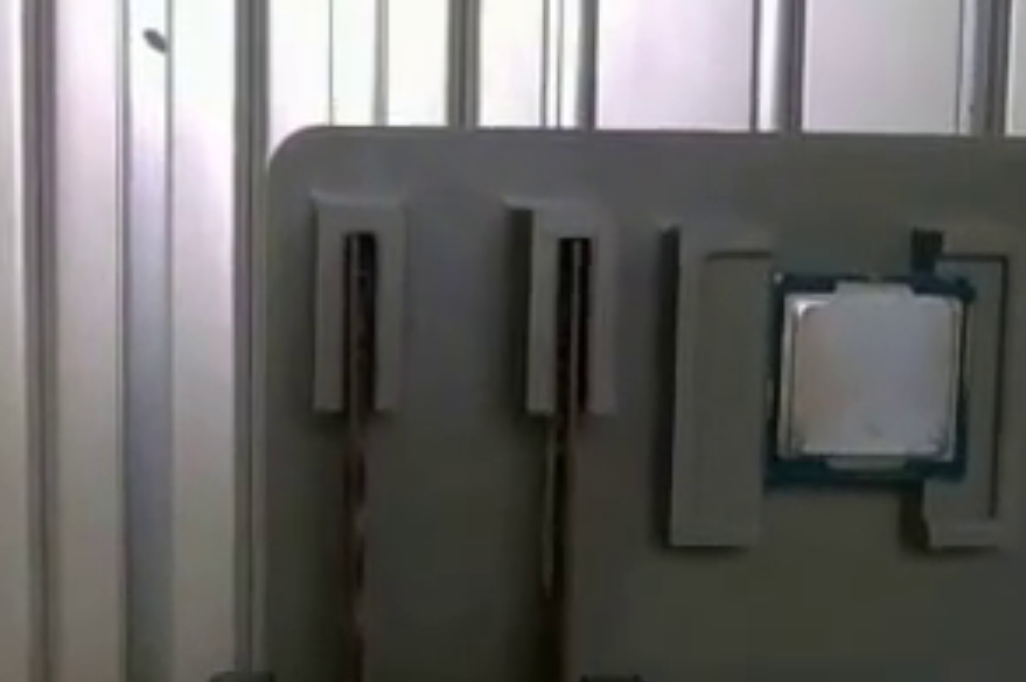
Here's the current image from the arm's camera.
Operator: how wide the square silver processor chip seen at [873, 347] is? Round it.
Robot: 3 cm
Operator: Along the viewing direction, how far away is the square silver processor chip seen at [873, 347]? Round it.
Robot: 24 cm
